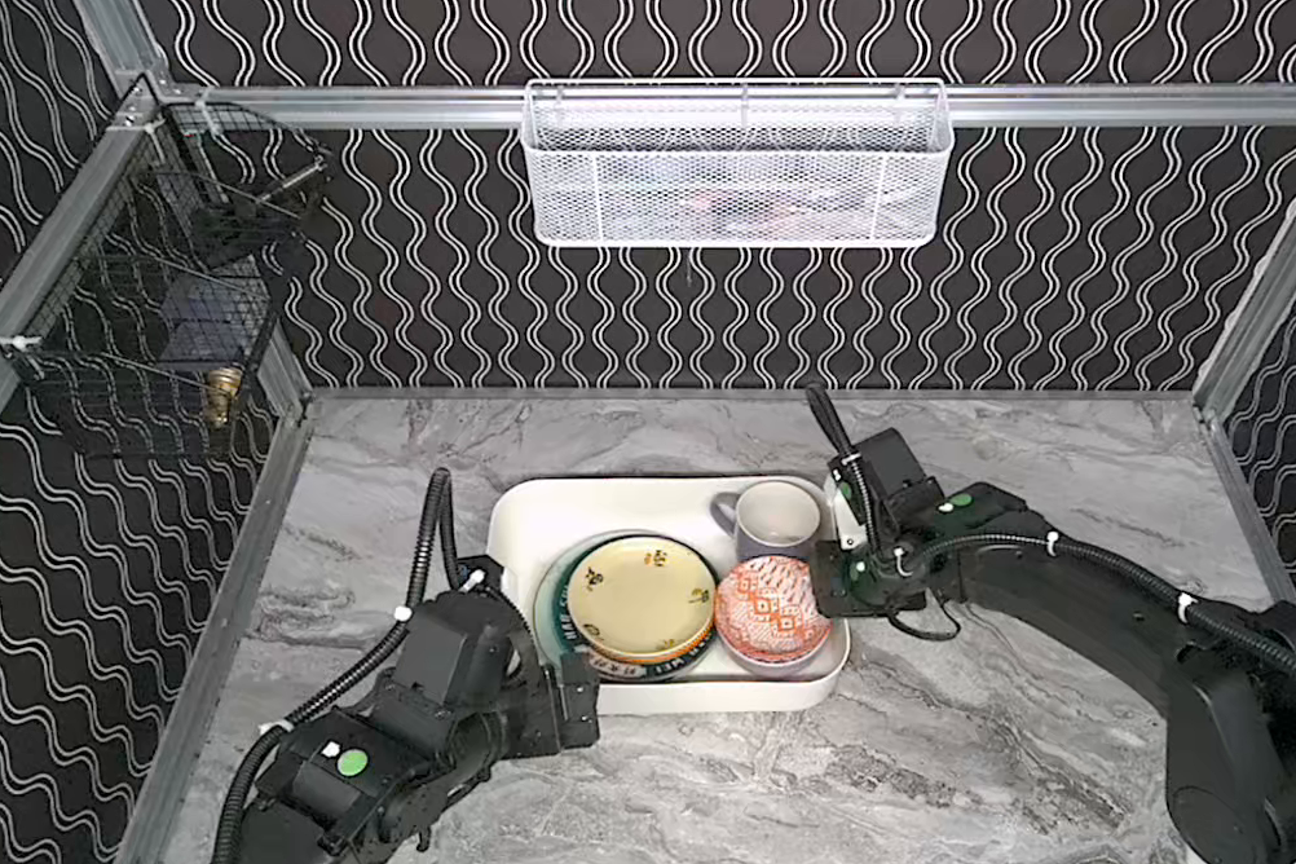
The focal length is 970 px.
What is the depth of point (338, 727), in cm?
54.1
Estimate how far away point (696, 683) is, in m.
0.955
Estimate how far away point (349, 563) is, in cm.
107.1
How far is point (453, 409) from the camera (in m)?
1.215
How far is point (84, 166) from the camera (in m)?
0.858
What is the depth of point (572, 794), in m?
0.903
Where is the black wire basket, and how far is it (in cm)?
(148, 335), 95.6 cm
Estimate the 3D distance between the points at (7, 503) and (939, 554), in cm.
71.6
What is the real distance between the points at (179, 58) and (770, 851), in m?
0.934
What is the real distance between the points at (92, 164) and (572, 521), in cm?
55.6
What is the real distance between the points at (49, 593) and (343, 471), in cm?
38.6
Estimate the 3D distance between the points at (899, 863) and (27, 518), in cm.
79.5
